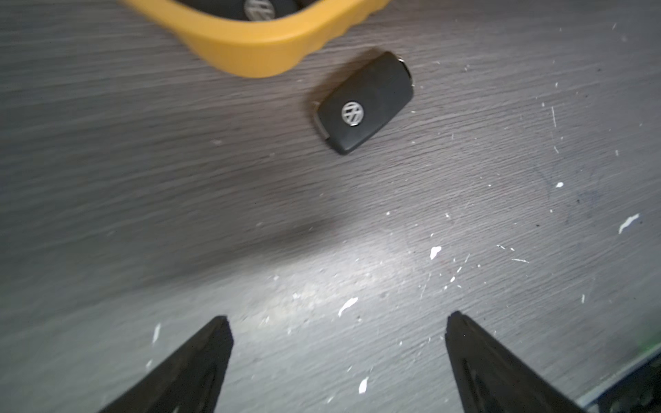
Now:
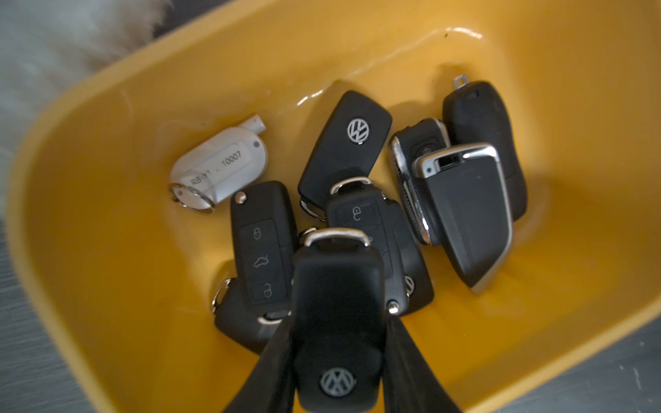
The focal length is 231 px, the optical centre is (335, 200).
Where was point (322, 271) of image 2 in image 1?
moved
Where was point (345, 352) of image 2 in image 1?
moved
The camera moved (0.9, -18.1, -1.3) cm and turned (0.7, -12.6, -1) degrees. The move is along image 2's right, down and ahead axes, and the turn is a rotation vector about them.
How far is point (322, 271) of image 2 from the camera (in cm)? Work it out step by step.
In image 1: it moved, so can't triangulate
Depth by eye ≈ 7.2 cm
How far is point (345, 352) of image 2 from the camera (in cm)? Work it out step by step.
In image 1: it moved, so can't triangulate
Depth by eye ≈ 7.0 cm
